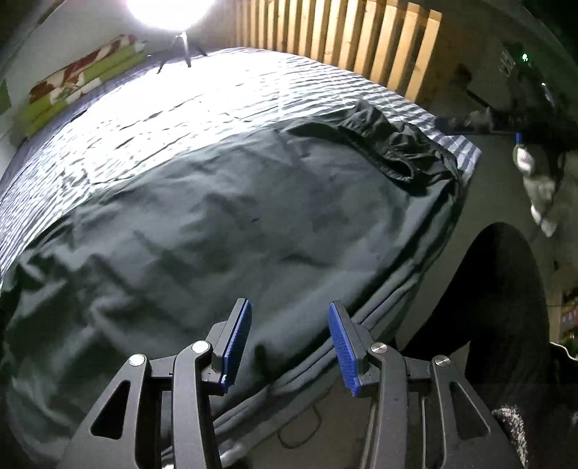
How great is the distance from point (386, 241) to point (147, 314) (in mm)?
193

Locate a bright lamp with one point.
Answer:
[169, 11]

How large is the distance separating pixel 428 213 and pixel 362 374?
6.73 inches

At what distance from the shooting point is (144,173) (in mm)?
206

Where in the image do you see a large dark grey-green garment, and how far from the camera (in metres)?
(217, 224), 0.172 metres

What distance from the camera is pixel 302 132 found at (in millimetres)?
240

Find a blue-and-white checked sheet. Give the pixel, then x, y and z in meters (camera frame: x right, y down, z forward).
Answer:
(217, 108), at (-0.113, -0.211, 0.286)

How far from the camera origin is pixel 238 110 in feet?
0.927

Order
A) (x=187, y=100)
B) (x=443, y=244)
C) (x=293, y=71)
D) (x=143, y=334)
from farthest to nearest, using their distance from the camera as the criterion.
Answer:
(x=293, y=71), (x=187, y=100), (x=443, y=244), (x=143, y=334)

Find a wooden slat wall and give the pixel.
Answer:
[343,32]

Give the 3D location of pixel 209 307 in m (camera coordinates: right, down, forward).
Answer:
(-0.055, 0.043, 0.141)

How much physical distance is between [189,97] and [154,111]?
0.071 m

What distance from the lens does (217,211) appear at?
0.581 ft

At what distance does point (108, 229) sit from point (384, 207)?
0.269m

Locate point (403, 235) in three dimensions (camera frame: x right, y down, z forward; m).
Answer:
(0.094, -0.007, 0.168)

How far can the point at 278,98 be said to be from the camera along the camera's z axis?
0.311 metres

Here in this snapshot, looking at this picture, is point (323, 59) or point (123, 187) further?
point (323, 59)

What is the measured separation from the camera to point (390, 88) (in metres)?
0.413

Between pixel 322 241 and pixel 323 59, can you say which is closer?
pixel 322 241

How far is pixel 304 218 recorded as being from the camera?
7.06 inches

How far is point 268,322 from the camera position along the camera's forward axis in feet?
0.449
